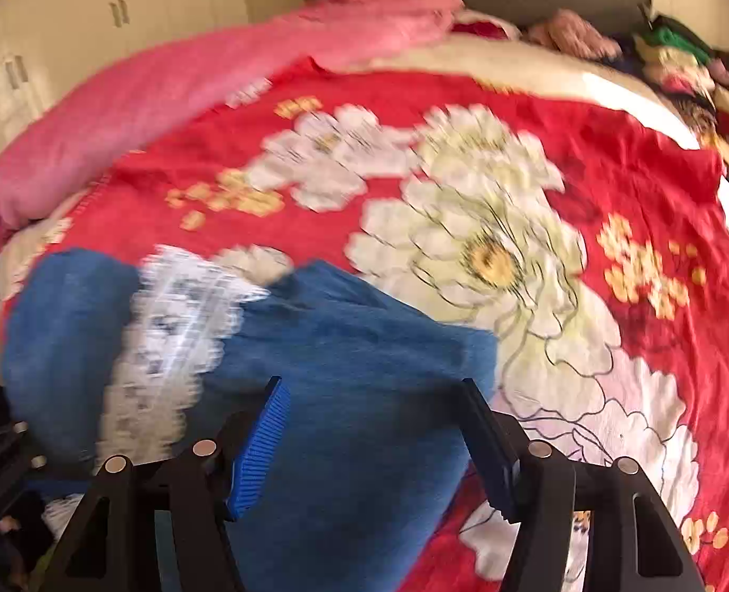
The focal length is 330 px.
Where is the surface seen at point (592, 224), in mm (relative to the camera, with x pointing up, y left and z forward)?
(57, -176, 202)

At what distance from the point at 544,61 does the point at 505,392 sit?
43.96 inches

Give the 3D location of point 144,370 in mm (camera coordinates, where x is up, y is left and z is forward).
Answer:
(-35, 107, 128)

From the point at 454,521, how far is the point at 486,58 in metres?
0.99

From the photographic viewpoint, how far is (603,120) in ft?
0.85

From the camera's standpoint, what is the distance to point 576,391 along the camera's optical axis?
12.5 cm

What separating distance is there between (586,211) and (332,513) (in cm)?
26.6

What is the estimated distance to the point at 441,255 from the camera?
0.620 feet

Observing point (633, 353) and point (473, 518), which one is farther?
point (633, 353)

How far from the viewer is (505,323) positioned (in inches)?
6.13

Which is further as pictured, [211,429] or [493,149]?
[493,149]

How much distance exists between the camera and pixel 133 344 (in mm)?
132

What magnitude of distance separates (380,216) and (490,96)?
25.2 cm

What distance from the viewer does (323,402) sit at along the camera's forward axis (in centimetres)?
12.2

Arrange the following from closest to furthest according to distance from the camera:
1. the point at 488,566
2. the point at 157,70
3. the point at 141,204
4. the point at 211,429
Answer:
the point at 488,566, the point at 211,429, the point at 141,204, the point at 157,70

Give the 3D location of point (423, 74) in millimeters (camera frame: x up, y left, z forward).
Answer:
(329, -85, 396)

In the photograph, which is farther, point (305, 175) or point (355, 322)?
point (305, 175)

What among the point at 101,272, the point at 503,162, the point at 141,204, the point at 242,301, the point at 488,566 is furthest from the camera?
the point at 141,204

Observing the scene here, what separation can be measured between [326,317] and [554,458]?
0.337 ft

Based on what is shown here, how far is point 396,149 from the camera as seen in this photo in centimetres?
26.4

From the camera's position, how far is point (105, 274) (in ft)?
0.61

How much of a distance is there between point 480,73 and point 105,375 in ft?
2.51

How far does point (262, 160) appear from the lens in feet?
0.93
